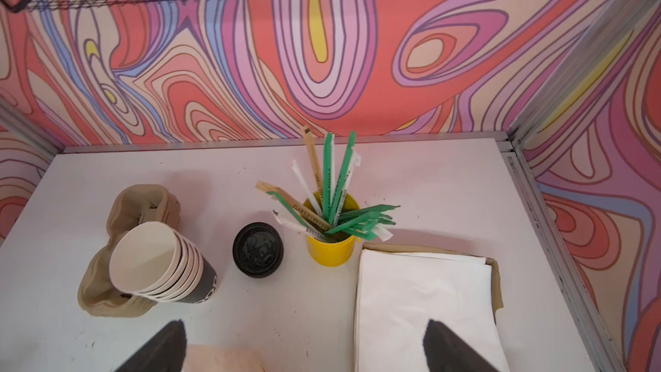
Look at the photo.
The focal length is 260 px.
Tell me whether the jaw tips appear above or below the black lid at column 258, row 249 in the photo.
The jaw tips appear below the black lid at column 258, row 249 in the photo.
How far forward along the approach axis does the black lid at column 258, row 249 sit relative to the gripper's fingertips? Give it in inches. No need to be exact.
The black lid at column 258, row 249 is 13 in ahead.
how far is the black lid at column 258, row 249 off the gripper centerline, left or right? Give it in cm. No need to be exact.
It comes to 9 cm left.
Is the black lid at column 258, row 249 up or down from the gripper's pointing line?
It's down.
